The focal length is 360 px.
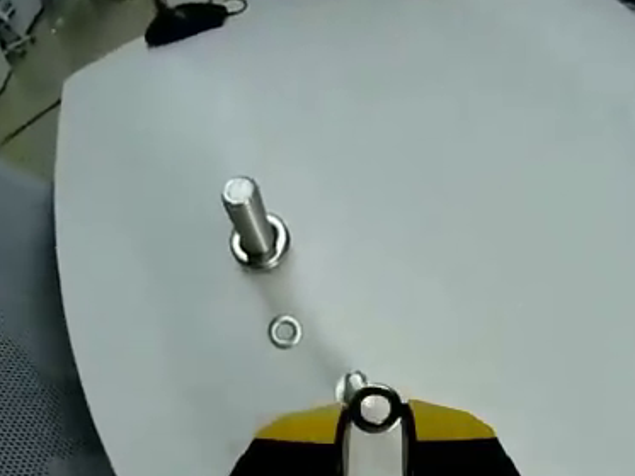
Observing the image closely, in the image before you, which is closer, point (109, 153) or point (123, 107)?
point (109, 153)

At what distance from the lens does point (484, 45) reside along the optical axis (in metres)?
0.358

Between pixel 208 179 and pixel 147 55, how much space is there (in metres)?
0.265

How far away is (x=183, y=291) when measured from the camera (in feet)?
0.738

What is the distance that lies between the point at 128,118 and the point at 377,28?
0.980 feet

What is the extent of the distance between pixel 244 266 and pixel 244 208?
2.60 inches

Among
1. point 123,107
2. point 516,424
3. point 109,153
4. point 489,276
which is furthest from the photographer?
point 123,107

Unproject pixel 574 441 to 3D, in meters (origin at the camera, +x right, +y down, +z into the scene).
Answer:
(0.157, 0.129, 0.156)

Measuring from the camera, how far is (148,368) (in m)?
0.201

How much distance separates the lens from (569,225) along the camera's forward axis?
231 mm

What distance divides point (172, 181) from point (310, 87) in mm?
152

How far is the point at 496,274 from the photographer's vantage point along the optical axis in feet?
0.710

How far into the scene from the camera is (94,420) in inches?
7.23

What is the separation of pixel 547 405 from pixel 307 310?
16.3 centimetres

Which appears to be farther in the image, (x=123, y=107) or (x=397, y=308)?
(x=123, y=107)

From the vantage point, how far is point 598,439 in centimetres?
15.2

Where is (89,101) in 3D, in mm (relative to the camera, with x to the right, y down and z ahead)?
(-283, -166, 352)

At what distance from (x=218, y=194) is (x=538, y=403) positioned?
0.262 metres

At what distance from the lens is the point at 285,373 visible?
0.196 metres

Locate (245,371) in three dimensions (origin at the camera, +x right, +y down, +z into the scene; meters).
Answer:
(-0.043, 0.077, 0.198)

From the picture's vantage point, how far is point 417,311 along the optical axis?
20.9 cm

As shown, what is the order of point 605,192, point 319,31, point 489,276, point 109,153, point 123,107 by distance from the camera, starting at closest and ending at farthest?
point 489,276, point 605,192, point 109,153, point 123,107, point 319,31

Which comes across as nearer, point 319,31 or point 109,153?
point 109,153
